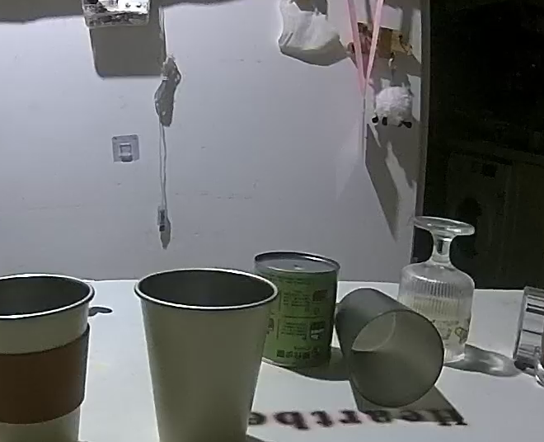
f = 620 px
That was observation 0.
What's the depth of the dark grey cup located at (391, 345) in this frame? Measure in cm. 45
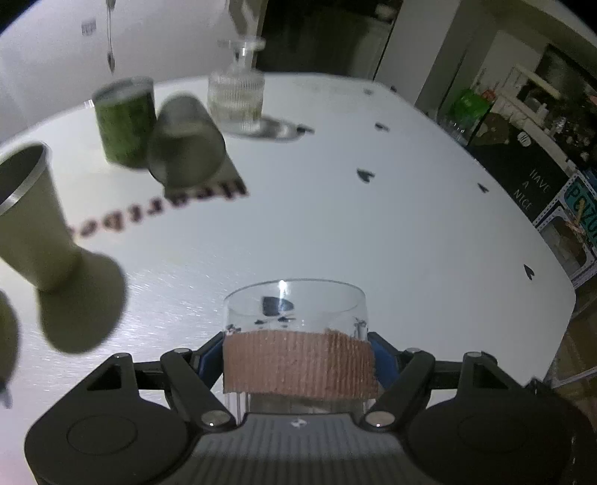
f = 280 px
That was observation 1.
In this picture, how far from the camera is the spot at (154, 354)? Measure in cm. 16
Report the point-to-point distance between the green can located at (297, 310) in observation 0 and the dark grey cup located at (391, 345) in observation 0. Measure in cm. 9
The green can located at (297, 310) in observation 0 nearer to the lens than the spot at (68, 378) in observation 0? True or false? false
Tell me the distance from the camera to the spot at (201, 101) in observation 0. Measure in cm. 131
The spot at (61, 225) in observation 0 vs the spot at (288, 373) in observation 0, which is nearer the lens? spot at (288, 373) in observation 0
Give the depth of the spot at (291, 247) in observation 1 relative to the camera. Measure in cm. 24
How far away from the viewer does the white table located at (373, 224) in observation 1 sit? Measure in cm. 27
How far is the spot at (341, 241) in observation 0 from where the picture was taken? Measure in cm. 141
